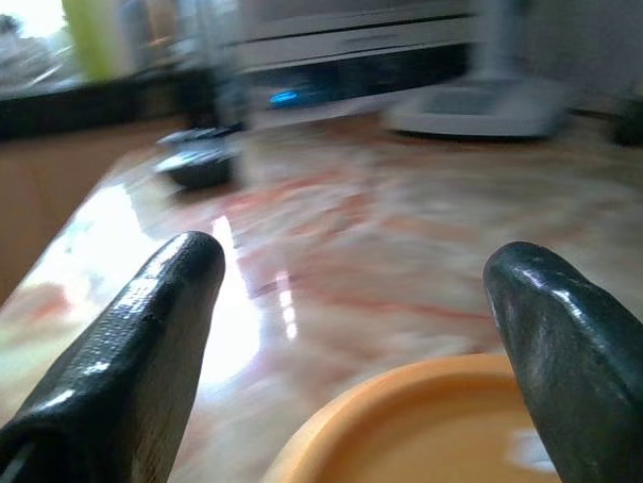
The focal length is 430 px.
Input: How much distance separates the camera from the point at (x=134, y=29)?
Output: 0.835 m
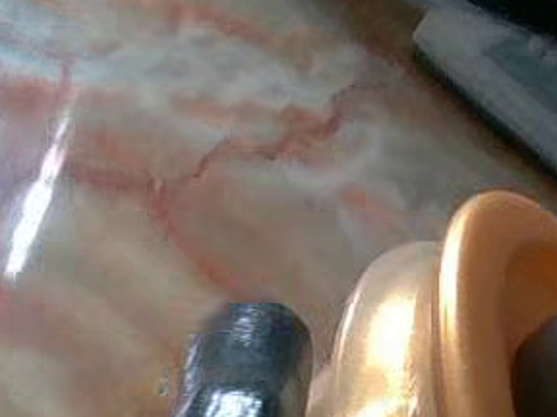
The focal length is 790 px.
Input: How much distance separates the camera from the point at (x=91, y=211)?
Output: 0.237 m
